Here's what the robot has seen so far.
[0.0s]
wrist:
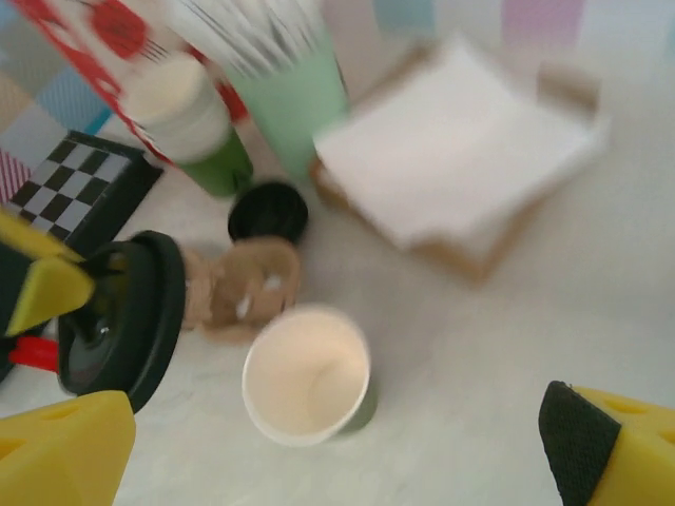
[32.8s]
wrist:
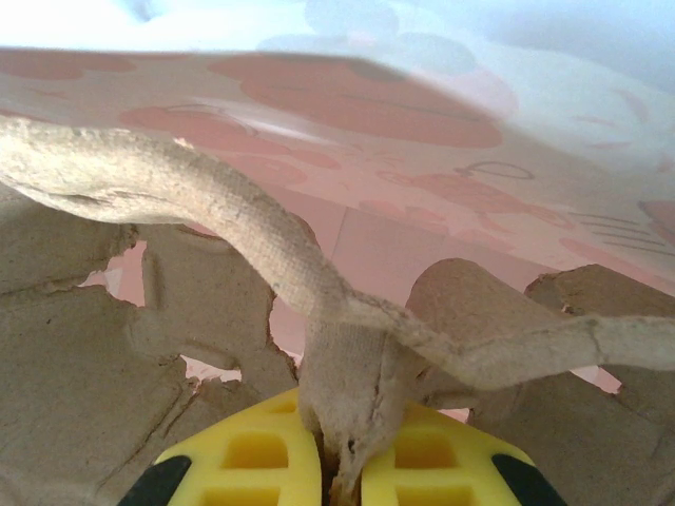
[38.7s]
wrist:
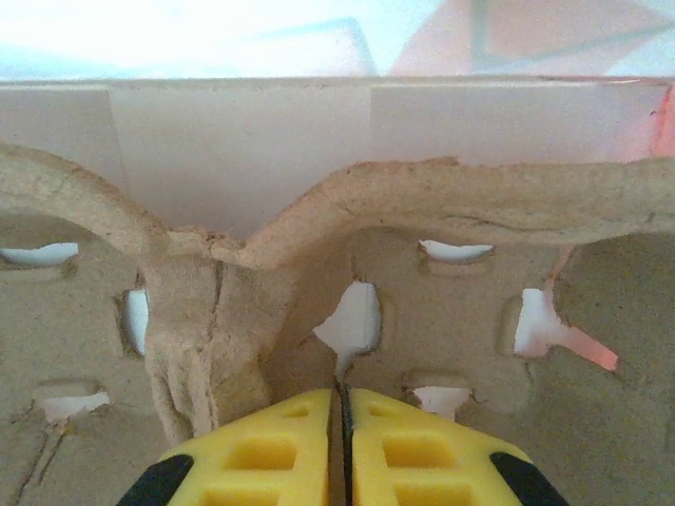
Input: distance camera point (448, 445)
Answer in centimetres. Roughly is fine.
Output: 7 centimeters from the camera.
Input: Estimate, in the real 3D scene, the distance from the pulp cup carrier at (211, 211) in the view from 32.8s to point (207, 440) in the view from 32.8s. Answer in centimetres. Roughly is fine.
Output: It comes to 4 centimeters.
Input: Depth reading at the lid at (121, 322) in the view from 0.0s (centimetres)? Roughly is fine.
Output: The depth is 17 centimeters.
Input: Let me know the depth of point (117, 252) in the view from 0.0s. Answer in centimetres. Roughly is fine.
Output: Close to 19 centimeters.
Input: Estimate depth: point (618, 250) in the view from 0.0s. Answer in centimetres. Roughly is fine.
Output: The depth is 35 centimeters.
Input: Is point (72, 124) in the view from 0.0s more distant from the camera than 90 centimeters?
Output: no
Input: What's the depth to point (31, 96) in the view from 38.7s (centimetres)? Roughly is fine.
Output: 10 centimeters, roughly.
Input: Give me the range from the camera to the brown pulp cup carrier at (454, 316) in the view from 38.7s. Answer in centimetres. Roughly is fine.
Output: It's about 11 centimeters away.
